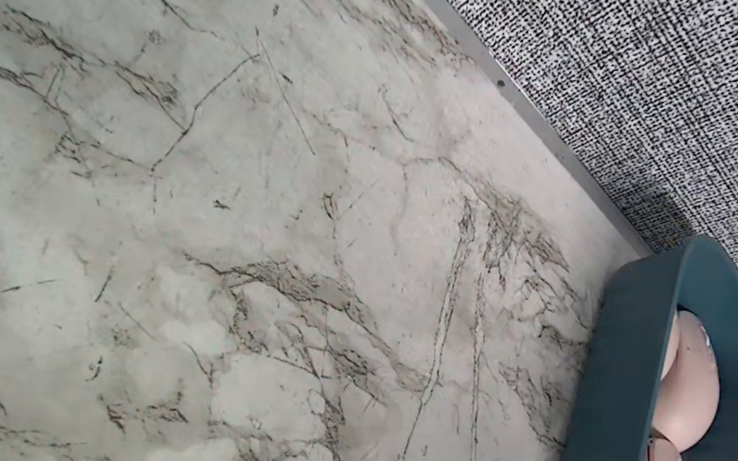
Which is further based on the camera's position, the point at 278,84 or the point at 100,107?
the point at 278,84

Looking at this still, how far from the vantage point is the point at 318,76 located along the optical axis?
31.2 centimetres

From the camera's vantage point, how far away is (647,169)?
464mm

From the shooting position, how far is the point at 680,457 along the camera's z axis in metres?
0.41

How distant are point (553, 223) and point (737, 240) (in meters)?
0.19

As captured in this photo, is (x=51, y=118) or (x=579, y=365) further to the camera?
(x=579, y=365)

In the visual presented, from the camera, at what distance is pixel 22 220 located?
0.22 metres

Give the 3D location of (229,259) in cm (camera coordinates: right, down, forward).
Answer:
(-6.2, 1.3, 26.3)

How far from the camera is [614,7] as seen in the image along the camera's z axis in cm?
38.1

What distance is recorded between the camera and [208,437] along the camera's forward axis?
24.2 cm

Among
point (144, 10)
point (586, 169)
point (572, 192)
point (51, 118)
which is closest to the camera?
point (51, 118)

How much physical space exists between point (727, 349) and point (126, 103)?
17.97 inches

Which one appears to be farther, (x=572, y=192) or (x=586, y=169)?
(x=586, y=169)

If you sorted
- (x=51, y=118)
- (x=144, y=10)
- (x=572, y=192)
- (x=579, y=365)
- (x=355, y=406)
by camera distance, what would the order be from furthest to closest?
(x=572, y=192)
(x=579, y=365)
(x=355, y=406)
(x=144, y=10)
(x=51, y=118)

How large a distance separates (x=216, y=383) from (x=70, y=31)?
146 millimetres

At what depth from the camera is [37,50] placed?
233 millimetres

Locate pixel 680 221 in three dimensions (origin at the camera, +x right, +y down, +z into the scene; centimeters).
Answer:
(26.4, -0.5, 49.2)

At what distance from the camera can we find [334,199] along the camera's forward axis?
30.4 centimetres

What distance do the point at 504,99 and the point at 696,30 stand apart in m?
0.12

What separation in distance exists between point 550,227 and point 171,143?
262 mm

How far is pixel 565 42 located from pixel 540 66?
0.02 metres

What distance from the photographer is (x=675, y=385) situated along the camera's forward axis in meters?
0.42

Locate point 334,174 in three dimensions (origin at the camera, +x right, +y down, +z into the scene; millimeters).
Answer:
(-17, -25, 306)
